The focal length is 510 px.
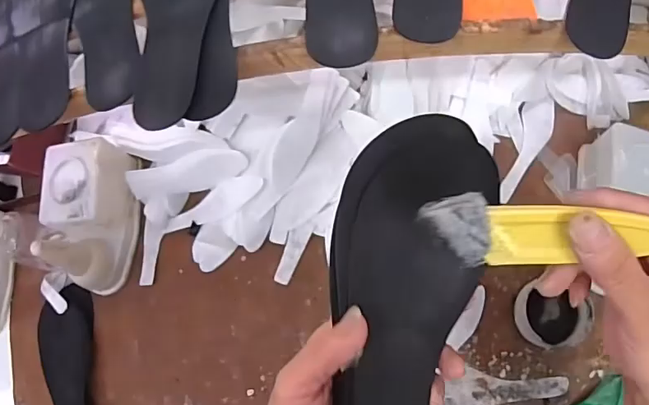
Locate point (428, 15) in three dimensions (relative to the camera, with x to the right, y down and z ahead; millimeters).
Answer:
(74, -138, 347)

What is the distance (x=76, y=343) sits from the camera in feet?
2.104

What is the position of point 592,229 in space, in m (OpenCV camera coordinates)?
(0.117, 0.008, 0.202)

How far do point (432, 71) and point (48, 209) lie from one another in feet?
1.754

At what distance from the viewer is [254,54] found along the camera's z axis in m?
0.370

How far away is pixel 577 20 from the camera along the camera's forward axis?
1.103 ft

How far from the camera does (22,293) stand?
0.710 meters

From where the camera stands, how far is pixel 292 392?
270 millimetres

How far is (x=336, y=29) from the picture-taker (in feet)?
1.159

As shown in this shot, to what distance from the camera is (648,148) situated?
1.755ft

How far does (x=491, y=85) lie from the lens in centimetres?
64.9

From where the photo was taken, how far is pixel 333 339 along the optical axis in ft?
0.858

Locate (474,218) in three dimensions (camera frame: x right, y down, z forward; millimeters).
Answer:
(69, 6, 230)
